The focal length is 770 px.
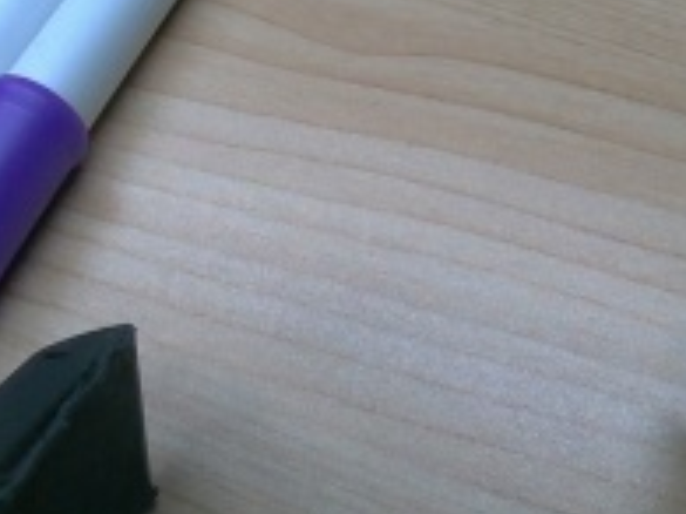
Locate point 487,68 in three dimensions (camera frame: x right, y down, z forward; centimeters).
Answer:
(2.6, -3.4, 14.1)

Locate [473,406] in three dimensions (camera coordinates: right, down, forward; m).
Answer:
(0.018, 0.021, 0.106)

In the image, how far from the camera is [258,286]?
4.64 inches

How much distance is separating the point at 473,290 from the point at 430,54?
0.05 meters

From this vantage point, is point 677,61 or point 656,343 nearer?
point 656,343

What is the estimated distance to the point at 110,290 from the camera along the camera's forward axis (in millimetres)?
118

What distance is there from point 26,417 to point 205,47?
0.10m

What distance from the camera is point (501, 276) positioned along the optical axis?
0.386 ft

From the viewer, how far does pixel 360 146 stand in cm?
13.2

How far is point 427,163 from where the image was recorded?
13.0 centimetres

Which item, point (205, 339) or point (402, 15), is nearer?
point (205, 339)

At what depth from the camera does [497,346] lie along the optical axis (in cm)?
11.1

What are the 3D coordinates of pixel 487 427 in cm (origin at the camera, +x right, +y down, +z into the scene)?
(2.0, 2.4, 10.4)

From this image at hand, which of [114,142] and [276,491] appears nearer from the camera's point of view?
[276,491]

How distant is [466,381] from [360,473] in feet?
0.07

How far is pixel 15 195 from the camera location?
110 mm

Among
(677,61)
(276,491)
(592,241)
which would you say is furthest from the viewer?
(677,61)

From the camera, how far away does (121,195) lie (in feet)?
0.42

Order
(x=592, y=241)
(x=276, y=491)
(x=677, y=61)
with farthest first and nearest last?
(x=677, y=61), (x=592, y=241), (x=276, y=491)

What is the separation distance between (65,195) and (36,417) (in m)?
0.07

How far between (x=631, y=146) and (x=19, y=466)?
10.9 cm

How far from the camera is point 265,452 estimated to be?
0.10m

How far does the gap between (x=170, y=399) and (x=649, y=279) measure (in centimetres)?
7.4
